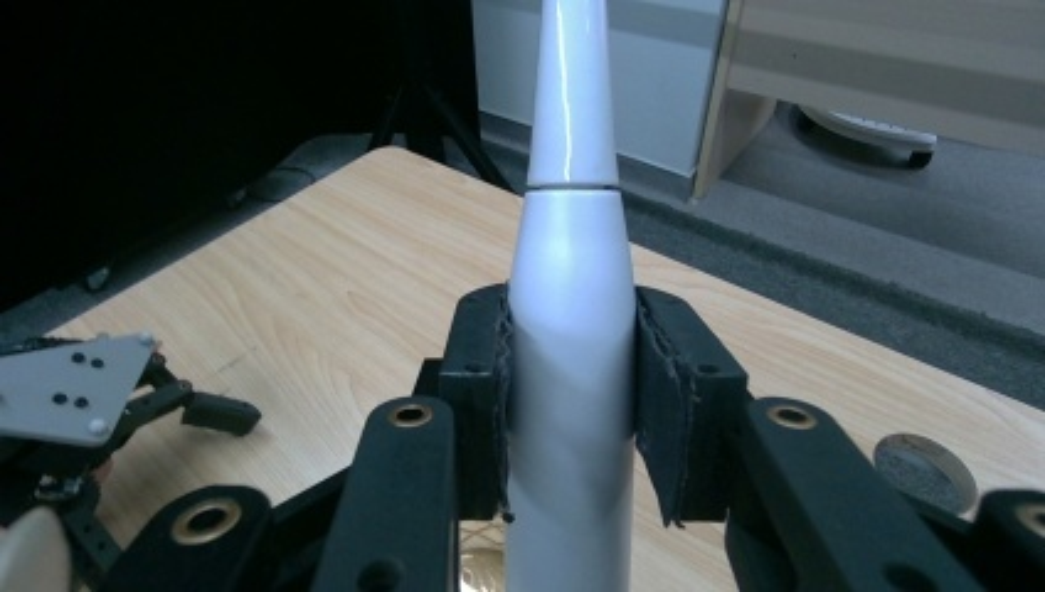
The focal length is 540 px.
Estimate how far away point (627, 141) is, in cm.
148.0
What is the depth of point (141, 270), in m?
1.41
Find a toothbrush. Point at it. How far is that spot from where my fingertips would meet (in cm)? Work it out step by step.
Where the fingertips would meet: at (563, 336), depth ~ 11.2 cm
Toothbrush: at (568, 321), depth ~ 8.9 cm
Ahead = object depth - fingertip depth = 8.9 - 11.2 = -2.3 cm
Right of the fingertips ~ -0.1 cm
Down from the fingertips ~ -0.4 cm
Straight-line distance = sqrt(ahead**2 + right**2 + down**2) = sqrt((-2.3)**2 + (-0.1)**2 + (-0.4)**2) = 2.3 cm
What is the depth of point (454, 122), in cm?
139.4
